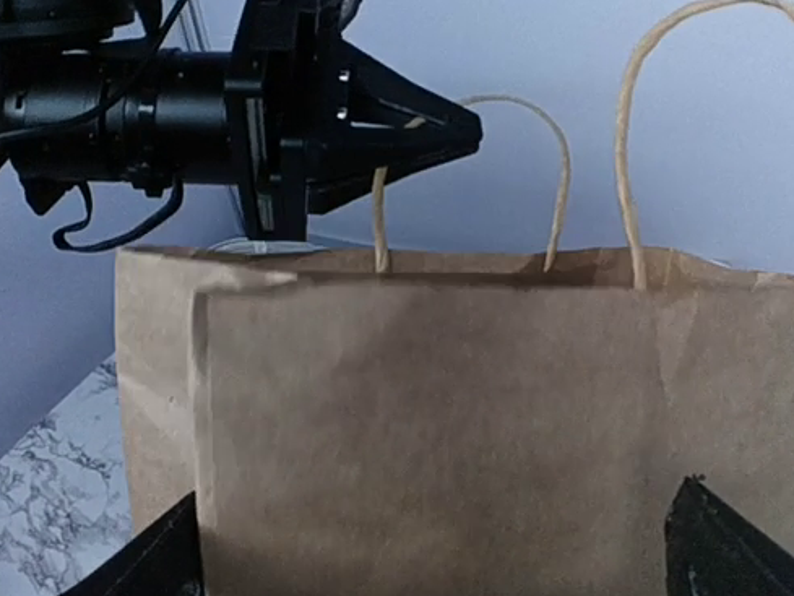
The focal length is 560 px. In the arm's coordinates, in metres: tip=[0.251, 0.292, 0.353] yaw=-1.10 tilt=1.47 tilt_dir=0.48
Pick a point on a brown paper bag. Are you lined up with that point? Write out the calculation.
Brown paper bag: at (447, 445)
Where the gripper would land if lowered vertically: (445, 526)
Error right in the picture ≈ 0.003 m
Error up in the picture ≈ 0.004 m
Picture right, in the arm's axes = (cos(yaw), sin(yaw)) = (cos(-1.10), sin(-1.10)) = (0.454, -0.891)
Picture up, in the arm's axes = (-sin(yaw), cos(yaw)) = (0.891, 0.454)
Move = error right × picture right + error up × picture up = 0.003 × (0.454, -0.891) + 0.004 × (0.891, 0.454) = (0.005, -0.001) m
Goal = tip + move = (0.251, 0.292) + (0.005, -0.001) = (0.256, 0.291) m
Distance to move = √(0.005² + (-0.001)²) = 0.005 m
Lined up (within 0.02 m)? 0.005 < 0.02, so yes
